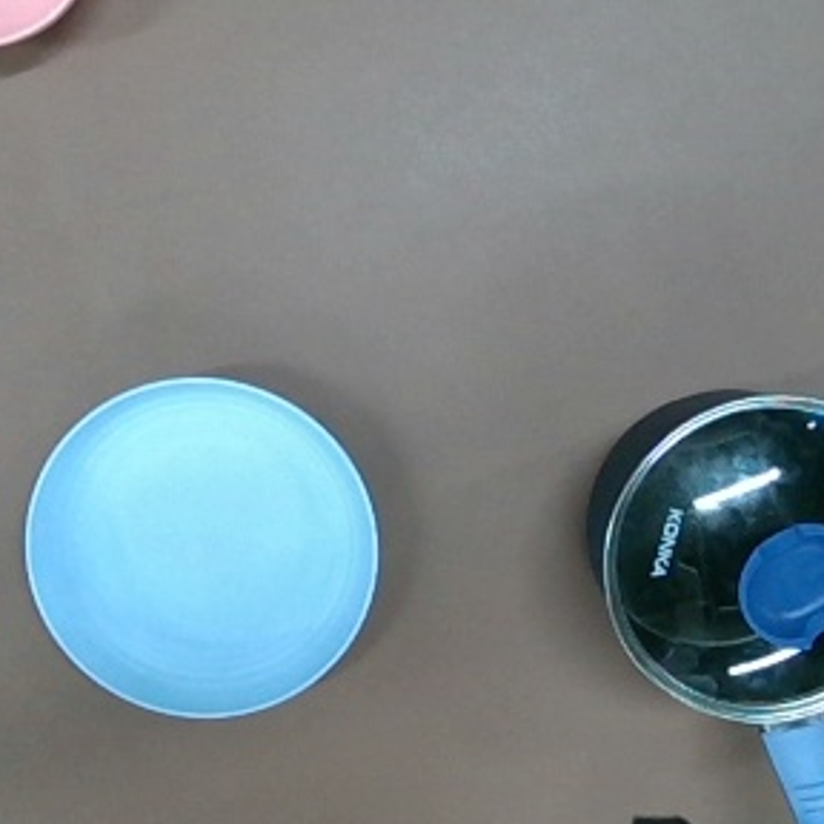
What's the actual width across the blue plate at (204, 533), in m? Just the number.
0.196

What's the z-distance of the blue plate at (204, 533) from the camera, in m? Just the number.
0.645

